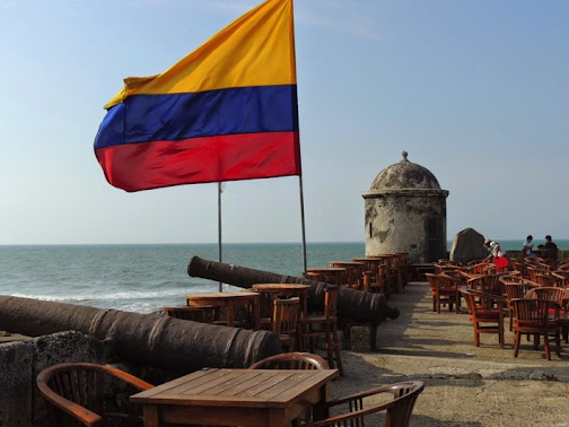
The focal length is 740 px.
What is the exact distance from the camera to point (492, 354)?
9.43 metres

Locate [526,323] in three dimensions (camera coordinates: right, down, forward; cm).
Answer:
(291, 132, 893)

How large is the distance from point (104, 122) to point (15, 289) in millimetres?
49553

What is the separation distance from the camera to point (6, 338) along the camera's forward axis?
16022 mm

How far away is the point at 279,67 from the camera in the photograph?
33.3 ft

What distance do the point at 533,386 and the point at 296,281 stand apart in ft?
13.6

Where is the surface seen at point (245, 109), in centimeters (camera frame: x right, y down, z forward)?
(-54, -144, 1024)

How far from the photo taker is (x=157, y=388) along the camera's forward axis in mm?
3586

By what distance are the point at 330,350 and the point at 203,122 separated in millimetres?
3849

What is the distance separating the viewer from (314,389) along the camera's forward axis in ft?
11.4

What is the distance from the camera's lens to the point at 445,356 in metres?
9.38

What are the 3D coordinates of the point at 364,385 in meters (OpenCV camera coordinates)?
(0.81, 1.75, 7.56)

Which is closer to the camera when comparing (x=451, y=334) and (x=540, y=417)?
(x=540, y=417)

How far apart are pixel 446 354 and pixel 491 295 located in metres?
1.05

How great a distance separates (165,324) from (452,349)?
524 cm

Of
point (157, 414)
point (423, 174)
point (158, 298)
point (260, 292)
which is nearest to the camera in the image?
point (157, 414)

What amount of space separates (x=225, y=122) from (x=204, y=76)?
722mm

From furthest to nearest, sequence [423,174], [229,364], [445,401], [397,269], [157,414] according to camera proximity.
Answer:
[423,174] → [397,269] → [445,401] → [229,364] → [157,414]

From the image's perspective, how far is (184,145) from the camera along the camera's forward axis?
10.3 m

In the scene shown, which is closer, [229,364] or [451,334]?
[229,364]

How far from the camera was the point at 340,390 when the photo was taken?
7428 millimetres

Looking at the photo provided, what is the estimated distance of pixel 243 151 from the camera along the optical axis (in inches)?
400

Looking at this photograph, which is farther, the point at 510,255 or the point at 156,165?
the point at 510,255
